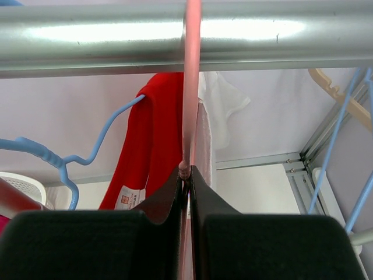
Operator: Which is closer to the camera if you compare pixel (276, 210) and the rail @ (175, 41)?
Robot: Between pixel (276, 210) and the rail @ (175, 41), the one closer to the camera is the rail @ (175, 41).
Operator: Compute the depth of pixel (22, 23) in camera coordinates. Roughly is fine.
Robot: The range from the camera to pixel (22, 23) is 0.09 m.
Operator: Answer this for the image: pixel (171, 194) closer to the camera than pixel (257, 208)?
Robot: yes
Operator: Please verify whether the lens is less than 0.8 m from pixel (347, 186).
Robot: yes
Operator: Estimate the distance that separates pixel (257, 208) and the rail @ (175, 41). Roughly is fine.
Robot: The real-world distance between pixel (257, 208) and the rail @ (175, 41) is approximately 0.55 m.
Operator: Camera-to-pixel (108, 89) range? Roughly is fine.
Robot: Pixel (108, 89) sits 0.39 m from the camera.
